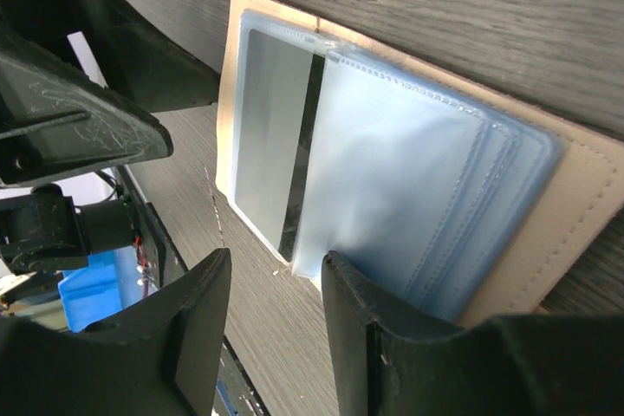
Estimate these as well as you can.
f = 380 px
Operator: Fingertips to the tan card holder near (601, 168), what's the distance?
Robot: approx 0.105 m
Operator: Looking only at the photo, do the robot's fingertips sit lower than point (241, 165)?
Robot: yes
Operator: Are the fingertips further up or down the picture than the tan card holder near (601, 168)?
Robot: down
